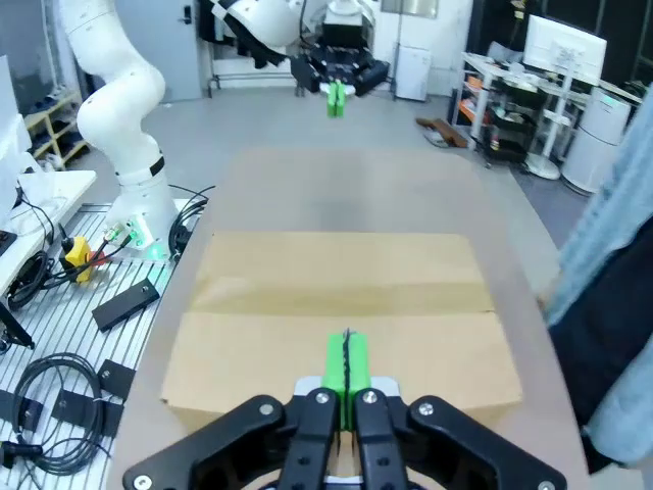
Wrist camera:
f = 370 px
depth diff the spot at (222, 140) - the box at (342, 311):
238.6 centimeters.
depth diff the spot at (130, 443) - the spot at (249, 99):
-315.1 centimeters.
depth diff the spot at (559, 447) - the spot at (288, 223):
-30.5 centimeters.
